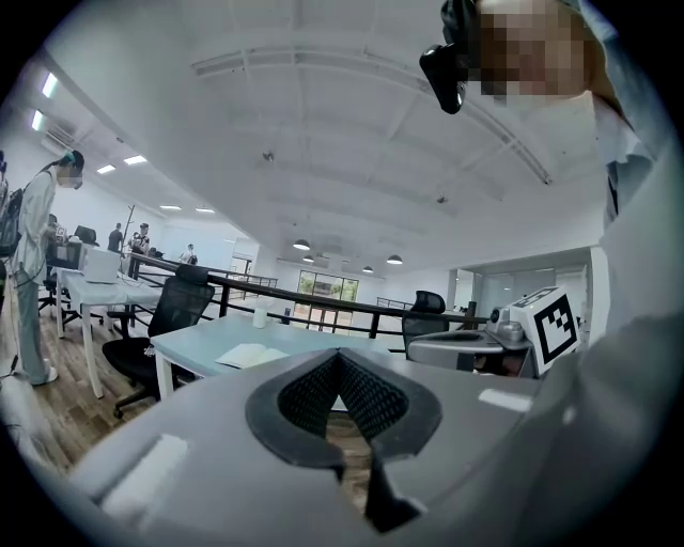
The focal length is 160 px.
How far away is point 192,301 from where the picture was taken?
3.388 ft

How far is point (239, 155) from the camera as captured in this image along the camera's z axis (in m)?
2.650

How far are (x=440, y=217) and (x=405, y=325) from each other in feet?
14.094

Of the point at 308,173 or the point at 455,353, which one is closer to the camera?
the point at 455,353

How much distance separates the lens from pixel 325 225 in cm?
593.0

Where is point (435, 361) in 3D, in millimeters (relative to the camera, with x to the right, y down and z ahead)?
(106, 101, 143)

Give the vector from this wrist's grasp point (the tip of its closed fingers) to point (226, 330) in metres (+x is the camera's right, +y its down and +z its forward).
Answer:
(-0.656, 0.311, 0.684)

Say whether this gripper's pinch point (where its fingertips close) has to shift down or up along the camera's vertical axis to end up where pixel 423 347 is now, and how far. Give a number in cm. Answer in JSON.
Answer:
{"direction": "down", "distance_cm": 3.6}

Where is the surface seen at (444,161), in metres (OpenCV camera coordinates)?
(2.033, -2.032, 2.393)

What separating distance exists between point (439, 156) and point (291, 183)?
352.5 cm

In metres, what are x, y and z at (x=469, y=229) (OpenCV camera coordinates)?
(3.456, -1.026, 3.438)

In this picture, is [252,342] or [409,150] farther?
[409,150]

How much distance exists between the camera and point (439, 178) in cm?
283.8

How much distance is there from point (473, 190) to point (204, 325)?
189.20 inches

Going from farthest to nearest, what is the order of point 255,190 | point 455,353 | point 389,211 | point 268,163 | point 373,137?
point 389,211
point 255,190
point 268,163
point 373,137
point 455,353

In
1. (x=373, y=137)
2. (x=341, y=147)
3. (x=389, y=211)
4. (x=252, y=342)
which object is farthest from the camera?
(x=389, y=211)

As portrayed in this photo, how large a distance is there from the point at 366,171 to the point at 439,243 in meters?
3.221

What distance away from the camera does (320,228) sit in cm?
613.7

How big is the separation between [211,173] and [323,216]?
3.614 m

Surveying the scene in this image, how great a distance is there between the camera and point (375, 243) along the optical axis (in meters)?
6.410

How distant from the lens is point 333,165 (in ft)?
10.531

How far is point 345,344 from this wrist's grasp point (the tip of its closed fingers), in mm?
1021

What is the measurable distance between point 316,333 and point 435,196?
159.90 inches

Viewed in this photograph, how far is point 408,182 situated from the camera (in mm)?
3215

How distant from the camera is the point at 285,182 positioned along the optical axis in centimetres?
389.7

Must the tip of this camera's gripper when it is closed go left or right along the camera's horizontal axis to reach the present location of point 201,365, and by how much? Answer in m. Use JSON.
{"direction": "left", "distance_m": 0.497}

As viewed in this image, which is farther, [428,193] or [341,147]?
[428,193]
